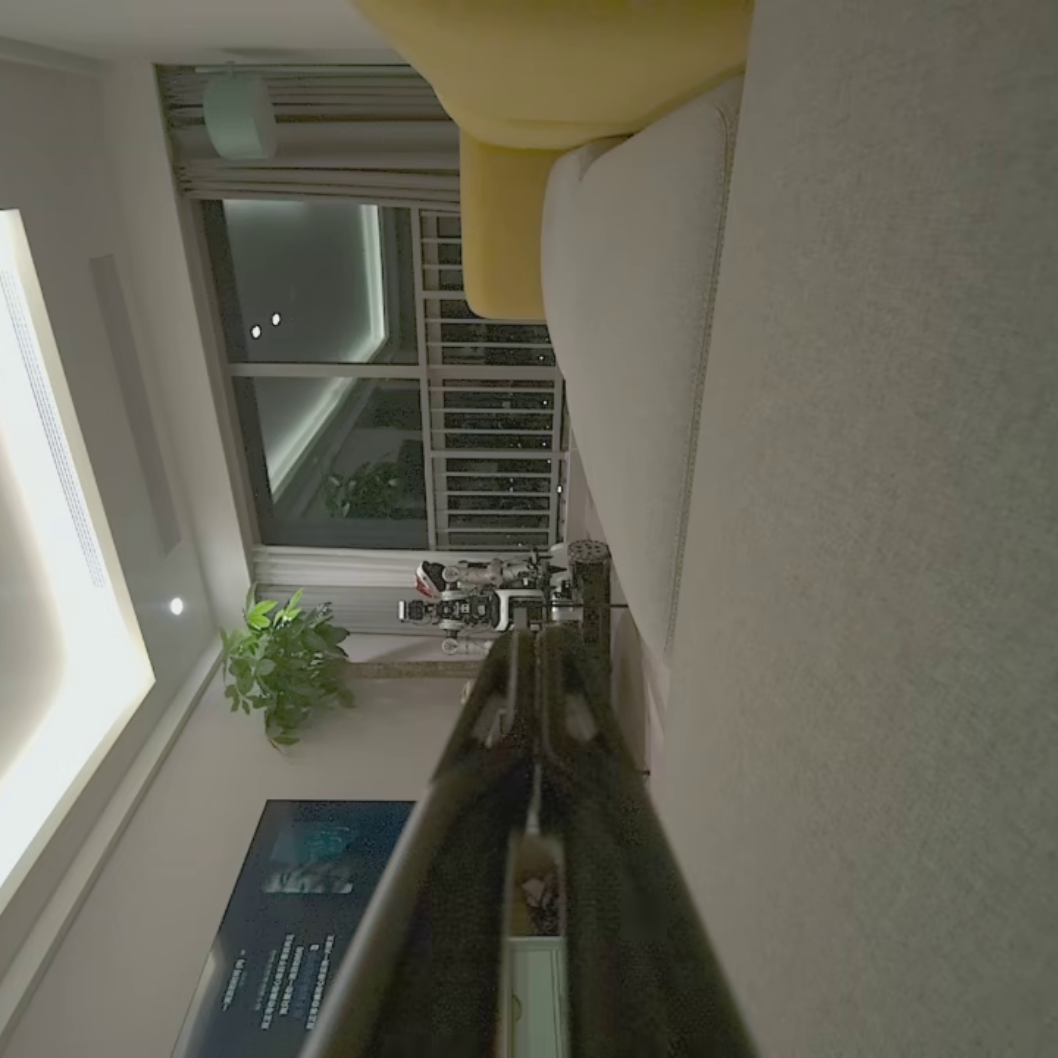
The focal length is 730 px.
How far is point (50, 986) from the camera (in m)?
2.665
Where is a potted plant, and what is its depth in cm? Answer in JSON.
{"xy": [282, 666], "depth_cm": 388.5}
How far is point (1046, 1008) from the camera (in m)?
0.162
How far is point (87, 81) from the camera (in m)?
3.178
